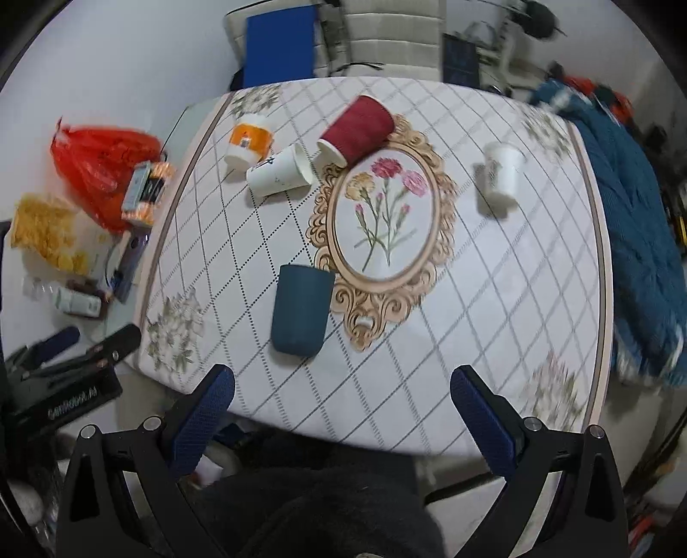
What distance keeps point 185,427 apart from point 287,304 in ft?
0.774

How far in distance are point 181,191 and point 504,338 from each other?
63.4 centimetres

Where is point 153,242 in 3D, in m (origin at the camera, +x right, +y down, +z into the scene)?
(-0.380, -0.101, 0.433)

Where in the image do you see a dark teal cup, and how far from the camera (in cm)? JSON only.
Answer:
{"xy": [301, 315], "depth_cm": 30.0}

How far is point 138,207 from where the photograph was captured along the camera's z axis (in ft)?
1.313

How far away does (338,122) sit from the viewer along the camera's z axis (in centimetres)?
34.0

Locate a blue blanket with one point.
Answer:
[635,240]

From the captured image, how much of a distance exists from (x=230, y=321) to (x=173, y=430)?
33.3cm

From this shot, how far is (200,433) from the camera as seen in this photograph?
0.077 metres

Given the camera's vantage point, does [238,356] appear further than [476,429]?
Yes

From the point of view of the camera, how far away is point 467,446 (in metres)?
0.291

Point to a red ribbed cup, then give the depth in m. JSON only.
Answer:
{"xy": [358, 128], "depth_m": 0.337}

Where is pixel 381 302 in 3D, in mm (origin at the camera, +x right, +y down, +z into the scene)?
(54, 14, 348)

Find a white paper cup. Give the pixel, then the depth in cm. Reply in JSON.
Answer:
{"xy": [279, 171], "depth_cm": 34.7}

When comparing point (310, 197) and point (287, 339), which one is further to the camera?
point (310, 197)

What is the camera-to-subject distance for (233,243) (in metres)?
0.401

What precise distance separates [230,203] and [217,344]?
24.1 centimetres

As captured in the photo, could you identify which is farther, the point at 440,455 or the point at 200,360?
the point at 200,360

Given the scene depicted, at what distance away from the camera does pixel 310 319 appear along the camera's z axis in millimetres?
304

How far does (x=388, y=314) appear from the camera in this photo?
1.130 ft

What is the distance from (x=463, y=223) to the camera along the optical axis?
1.149 feet

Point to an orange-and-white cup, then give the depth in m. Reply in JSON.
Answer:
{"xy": [250, 142], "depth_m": 0.370}
